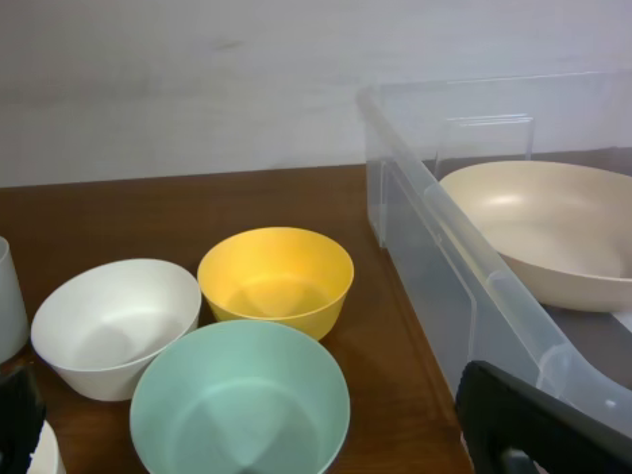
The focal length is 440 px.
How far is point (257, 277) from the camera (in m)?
0.395
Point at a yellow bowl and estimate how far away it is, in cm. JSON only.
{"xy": [277, 272], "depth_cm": 39.8}
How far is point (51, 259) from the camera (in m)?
0.461
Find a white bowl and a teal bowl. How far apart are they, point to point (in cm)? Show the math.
White bowl: pixel (122, 311), depth ≈ 36.5 cm
Teal bowl: pixel (239, 412), depth ≈ 28.0 cm
Gap across the image ≈ 11.2 cm
Depth gap = 36.5 - 28.0 = 8.5 cm
Total distance = √(gap across the image² + depth gap²) = √(11.2² + 8.5²) = 14.1 cm
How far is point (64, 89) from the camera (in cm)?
56.4
